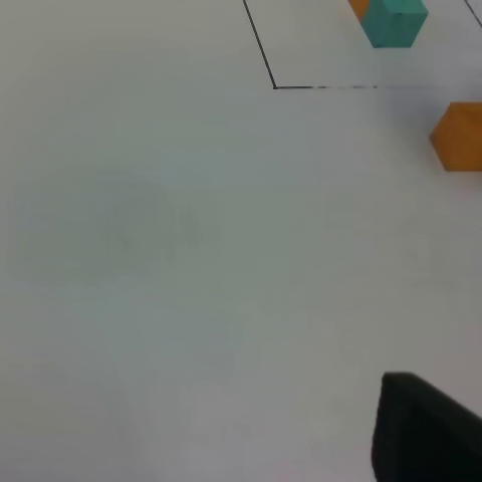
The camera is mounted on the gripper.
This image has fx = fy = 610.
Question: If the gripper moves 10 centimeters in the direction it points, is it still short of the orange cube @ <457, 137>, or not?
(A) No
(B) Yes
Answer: B

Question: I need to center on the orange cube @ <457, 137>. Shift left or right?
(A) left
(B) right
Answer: B

